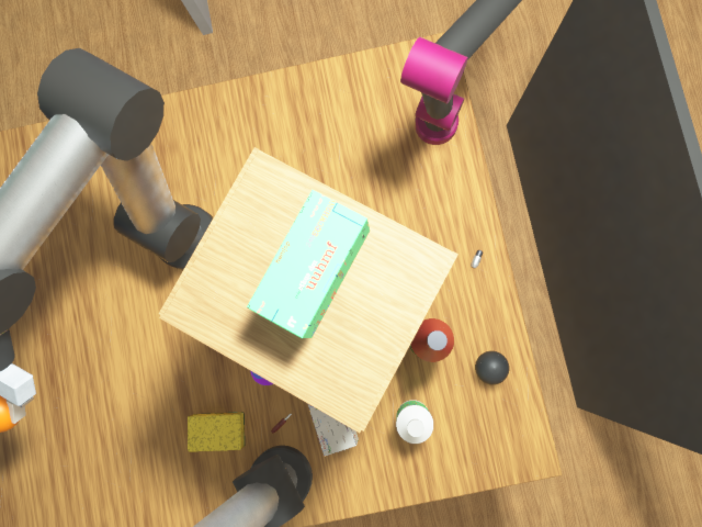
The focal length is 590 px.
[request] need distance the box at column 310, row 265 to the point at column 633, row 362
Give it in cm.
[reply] Approximately 109.7 centimetres
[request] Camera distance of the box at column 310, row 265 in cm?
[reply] Approximately 56.4 centimetres
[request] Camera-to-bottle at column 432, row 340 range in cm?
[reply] Approximately 91.2 centimetres
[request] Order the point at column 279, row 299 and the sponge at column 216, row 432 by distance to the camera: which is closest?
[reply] The point at column 279, row 299
